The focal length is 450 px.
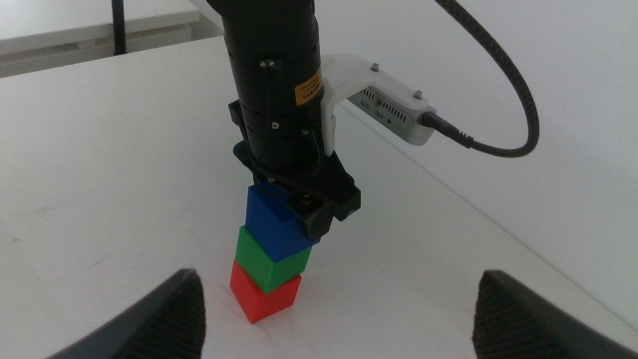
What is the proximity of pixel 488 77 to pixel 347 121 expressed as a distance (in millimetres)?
238

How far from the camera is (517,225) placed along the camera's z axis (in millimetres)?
638

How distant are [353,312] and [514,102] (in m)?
0.333

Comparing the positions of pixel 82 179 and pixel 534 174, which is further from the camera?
pixel 534 174

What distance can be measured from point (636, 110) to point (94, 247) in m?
0.596

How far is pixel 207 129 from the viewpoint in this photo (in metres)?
0.643

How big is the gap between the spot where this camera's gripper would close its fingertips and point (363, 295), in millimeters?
412

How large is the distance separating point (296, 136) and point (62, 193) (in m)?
0.359

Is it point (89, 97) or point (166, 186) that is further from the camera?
point (89, 97)

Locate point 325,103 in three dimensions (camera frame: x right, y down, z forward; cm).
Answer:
(0.4, -4.8, 28.6)

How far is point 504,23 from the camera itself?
55.6 cm

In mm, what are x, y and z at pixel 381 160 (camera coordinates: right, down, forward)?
(95, -28, 688)

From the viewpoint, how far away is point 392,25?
2.187ft

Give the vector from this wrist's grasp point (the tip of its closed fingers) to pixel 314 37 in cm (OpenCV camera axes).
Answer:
(-0.9, -10.9, 12.8)

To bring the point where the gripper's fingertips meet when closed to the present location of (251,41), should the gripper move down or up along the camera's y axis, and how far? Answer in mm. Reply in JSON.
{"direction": "up", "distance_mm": 103}

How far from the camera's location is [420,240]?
23.25 inches

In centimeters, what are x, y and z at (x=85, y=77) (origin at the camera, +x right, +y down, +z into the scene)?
(-34.4, -14.9, 66.6)

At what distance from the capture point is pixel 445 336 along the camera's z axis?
503mm

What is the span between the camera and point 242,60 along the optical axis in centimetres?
24.7

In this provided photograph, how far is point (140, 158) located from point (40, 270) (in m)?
0.183

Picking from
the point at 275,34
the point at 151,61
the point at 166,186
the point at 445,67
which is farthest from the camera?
the point at 151,61

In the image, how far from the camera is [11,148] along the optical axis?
0.545 meters

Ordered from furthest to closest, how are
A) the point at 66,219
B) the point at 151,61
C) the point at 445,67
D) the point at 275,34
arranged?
the point at 151,61, the point at 445,67, the point at 66,219, the point at 275,34

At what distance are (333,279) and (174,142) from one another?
0.284m

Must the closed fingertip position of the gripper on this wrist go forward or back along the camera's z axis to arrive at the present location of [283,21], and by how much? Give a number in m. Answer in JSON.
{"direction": "forward", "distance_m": 0.107}

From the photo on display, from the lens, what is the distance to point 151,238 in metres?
0.499

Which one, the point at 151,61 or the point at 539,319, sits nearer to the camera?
the point at 539,319
